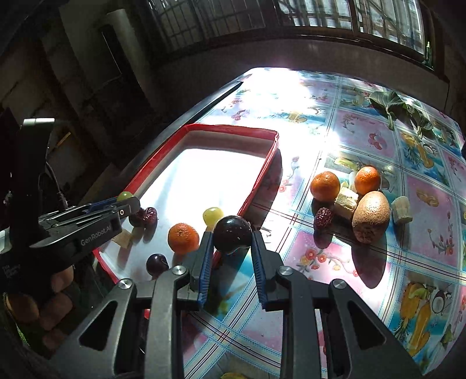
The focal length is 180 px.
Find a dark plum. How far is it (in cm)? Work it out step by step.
Position in the image: (232, 232)
Edge pixels: (225, 217), (237, 249)
Span in pixels = √((237 − 225)² + (249 − 217)²) = 34 px
Real span ≈ 2.4 cm
Depth = focal length × real span ÷ span in pixels = 180 × 2.4 ÷ 34 = 12.7 cm
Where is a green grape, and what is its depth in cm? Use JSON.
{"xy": [214, 213], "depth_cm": 20.3}
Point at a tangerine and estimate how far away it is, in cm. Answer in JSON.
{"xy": [183, 238], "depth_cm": 18.0}
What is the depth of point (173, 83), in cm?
161.6
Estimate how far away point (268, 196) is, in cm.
22.6
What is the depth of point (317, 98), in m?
0.36
